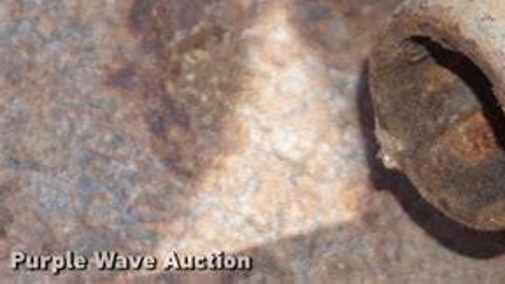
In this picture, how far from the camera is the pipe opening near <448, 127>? about 41.1 cm
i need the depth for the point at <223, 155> about 45.8 cm
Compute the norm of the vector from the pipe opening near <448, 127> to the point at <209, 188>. about 6.7 cm
